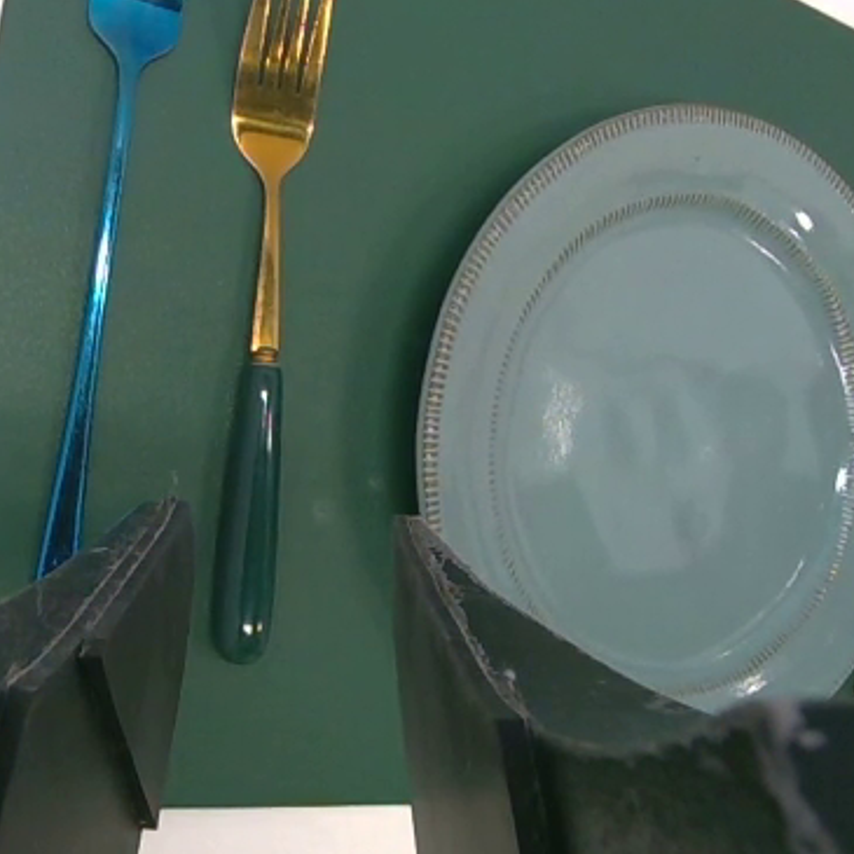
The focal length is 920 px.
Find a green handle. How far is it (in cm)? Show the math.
Pixel: (249, 506)
Opposite edges: (239, 663), (258, 364)
Apparent size = √((258 − 239)² + (663 − 364)²) = 300 px
Physical size ≈ 8.2 cm
Distance = focal length × physical size ÷ apparent size = 920 × 8.2 ÷ 300 = 25.1 cm
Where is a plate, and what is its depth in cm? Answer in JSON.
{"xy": [675, 417], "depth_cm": 31.0}
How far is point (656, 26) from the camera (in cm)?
31.0
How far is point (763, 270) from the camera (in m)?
0.322
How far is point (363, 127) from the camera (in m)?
0.267
